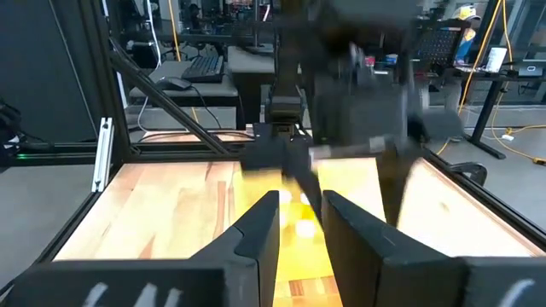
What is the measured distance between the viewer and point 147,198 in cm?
49.6

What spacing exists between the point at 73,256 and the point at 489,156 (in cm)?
336.5

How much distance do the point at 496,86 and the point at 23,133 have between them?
3.586 meters

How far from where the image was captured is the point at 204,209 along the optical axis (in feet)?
1.571

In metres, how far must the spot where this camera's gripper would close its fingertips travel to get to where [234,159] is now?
0.535

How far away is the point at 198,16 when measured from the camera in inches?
125.53

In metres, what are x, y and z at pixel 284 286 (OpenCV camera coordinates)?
(0.006, 0.169, 0.349)

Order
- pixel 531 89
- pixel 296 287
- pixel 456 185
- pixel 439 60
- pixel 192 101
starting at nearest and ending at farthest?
pixel 296 287 → pixel 456 185 → pixel 192 101 → pixel 439 60 → pixel 531 89

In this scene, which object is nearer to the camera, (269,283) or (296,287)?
(269,283)

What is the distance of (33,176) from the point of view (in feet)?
1.769

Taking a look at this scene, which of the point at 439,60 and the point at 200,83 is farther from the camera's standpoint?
the point at 439,60

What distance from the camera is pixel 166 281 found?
35 mm

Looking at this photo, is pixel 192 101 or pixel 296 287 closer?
pixel 296 287

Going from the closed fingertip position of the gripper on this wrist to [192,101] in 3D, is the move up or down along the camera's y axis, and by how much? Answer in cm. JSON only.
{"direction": "up", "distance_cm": 18.8}

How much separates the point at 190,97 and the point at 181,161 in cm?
36.7

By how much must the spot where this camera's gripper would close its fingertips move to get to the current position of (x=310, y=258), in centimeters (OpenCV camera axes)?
(2.8, 11.2, 23.1)

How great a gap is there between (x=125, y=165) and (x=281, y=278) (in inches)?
17.03

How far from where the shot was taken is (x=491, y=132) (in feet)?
10.716

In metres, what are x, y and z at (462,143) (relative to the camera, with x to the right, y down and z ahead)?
(2.027, -0.098, 3.037)

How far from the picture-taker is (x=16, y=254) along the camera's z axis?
0.370 meters

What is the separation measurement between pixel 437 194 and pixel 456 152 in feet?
8.953

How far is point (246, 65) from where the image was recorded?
968 millimetres

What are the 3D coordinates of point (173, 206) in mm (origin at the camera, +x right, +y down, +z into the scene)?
(-184, 94, 479)

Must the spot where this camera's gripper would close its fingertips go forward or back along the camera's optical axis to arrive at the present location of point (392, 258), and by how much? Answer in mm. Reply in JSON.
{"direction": "back", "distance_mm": 52}

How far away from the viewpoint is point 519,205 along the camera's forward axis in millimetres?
2030

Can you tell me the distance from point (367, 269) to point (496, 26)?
3.297 meters

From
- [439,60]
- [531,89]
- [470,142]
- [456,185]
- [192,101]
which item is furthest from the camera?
[531,89]
